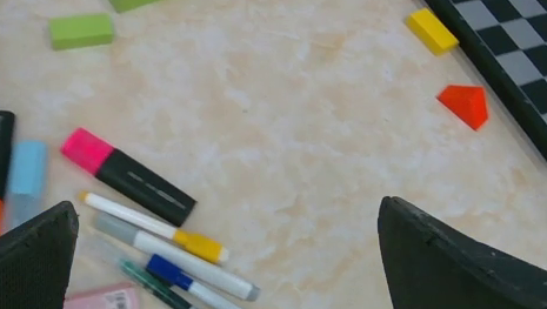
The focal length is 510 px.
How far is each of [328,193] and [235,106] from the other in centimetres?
10.6

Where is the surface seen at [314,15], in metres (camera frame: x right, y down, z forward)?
(0.040, -0.138, 0.508)

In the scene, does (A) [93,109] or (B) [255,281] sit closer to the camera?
(B) [255,281]

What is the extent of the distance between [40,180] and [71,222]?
0.228 metres

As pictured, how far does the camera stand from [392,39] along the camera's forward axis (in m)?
0.518

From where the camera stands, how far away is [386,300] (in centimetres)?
37.9

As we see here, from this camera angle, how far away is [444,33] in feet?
1.717

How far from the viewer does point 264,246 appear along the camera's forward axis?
37.5cm

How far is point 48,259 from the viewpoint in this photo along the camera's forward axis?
0.121 metres

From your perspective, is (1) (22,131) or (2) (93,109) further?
(2) (93,109)

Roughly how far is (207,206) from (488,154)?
263 millimetres

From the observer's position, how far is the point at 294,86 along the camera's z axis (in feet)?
1.498

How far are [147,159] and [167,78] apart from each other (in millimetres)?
81

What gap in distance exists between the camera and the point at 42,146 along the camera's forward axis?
1.158ft

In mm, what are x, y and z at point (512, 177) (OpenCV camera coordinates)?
(210, 21, 466)

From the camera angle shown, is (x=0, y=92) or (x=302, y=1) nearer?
(x=0, y=92)

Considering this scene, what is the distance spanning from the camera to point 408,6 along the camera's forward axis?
549mm

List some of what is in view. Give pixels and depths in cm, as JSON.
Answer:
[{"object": "white marker", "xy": [224, 286], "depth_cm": 34.5}, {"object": "yellow cap", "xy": [200, 244], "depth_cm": 35.2}, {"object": "pink cap", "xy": [86, 149], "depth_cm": 35.8}, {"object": "white pen", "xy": [128, 216], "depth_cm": 35.1}, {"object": "pens", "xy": [128, 176], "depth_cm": 35.8}, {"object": "blue cap", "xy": [164, 269], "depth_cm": 33.5}]
